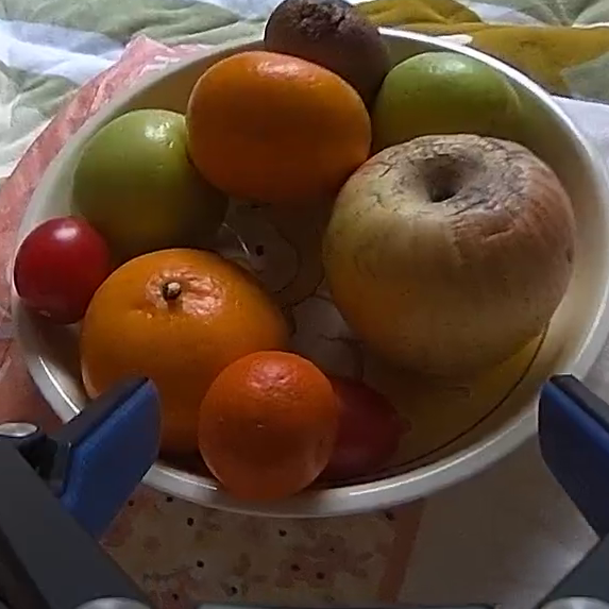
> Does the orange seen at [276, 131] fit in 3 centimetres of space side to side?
No
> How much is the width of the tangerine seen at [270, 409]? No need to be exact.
3 centimetres
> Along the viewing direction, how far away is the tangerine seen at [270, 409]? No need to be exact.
19 centimetres
